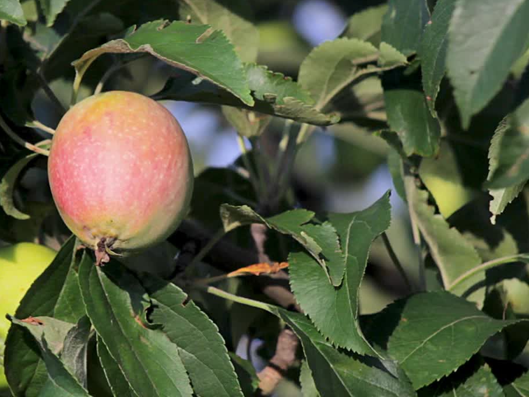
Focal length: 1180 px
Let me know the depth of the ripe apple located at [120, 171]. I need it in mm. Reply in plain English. The range from the camera to the ripe apple located at [120, 171] is 492 millimetres.
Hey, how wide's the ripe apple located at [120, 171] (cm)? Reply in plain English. For the ripe apple located at [120, 171], the width is 6.0 centimetres.
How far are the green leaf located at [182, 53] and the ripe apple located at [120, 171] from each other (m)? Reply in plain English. Between the green leaf located at [182, 53] and the ripe apple located at [120, 171], the distance is 0.056 metres.
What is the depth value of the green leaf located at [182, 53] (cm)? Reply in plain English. Looking through the camera, the green leaf located at [182, 53] is about 49.4 centimetres away.
